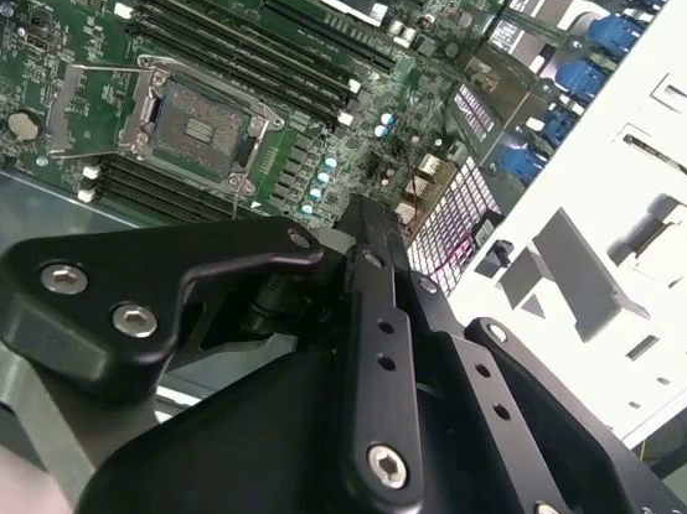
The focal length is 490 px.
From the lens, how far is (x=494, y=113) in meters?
0.243

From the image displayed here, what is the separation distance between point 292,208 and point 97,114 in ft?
0.496

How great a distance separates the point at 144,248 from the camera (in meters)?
0.084

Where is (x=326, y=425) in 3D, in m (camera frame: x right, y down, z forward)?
(-0.003, 0.025, 0.073)

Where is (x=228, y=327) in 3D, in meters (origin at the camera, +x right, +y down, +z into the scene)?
(-0.024, 0.015, 0.104)

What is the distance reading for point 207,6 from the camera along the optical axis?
0.972 ft

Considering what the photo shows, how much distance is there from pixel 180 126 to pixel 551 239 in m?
0.275

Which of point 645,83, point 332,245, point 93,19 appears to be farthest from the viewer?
point 93,19

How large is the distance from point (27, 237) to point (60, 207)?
4.2 cm

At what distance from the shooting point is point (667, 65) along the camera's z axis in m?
0.170

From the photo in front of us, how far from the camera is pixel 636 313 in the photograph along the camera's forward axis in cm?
26.5

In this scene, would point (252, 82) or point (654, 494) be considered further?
point (252, 82)

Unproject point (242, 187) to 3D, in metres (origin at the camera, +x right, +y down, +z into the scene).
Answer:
(-0.075, -0.052, 0.363)

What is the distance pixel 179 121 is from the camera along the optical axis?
0.335 meters

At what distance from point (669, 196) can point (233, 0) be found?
1.129 ft

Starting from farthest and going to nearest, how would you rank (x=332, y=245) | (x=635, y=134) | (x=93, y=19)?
(x=635, y=134) → (x=93, y=19) → (x=332, y=245)

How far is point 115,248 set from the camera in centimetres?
8.1

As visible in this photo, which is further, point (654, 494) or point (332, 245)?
point (332, 245)

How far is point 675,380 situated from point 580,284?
28.0 cm

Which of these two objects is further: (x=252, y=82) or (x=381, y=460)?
(x=252, y=82)

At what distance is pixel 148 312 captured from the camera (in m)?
0.072

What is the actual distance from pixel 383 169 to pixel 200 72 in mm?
140

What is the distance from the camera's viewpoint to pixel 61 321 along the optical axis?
0.064m
